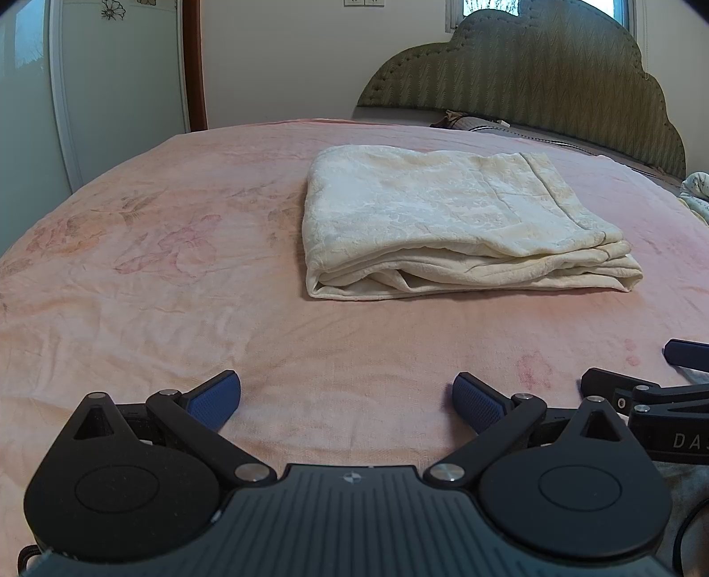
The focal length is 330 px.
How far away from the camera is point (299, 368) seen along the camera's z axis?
0.477 feet

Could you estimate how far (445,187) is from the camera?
281 millimetres

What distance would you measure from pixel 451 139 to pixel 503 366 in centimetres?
56.8

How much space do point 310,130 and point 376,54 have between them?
3.333 feet

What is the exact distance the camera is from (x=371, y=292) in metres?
0.186

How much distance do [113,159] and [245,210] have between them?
1030mm

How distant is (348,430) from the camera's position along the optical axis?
12.3cm

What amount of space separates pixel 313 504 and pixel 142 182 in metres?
0.434

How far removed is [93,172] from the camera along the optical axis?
780mm

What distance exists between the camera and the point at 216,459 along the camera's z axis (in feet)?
0.205

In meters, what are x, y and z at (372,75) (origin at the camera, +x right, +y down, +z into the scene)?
(0.086, -0.971, 1.289)

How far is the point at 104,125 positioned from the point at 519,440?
128.2 centimetres

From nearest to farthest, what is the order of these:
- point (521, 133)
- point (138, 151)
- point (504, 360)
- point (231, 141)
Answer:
point (504, 360) → point (231, 141) → point (138, 151) → point (521, 133)

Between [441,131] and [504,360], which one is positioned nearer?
[504,360]

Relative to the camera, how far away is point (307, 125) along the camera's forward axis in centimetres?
63.0

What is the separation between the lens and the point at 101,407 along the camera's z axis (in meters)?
0.072

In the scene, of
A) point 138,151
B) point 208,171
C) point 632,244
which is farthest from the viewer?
point 138,151

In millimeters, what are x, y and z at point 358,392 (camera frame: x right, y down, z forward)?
(2, 44, 137)

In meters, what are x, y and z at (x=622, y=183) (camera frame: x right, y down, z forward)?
(0.573, -0.230, 0.509)

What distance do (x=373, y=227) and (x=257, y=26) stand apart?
63.56 inches

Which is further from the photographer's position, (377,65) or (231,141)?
(377,65)

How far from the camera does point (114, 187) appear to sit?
336 millimetres
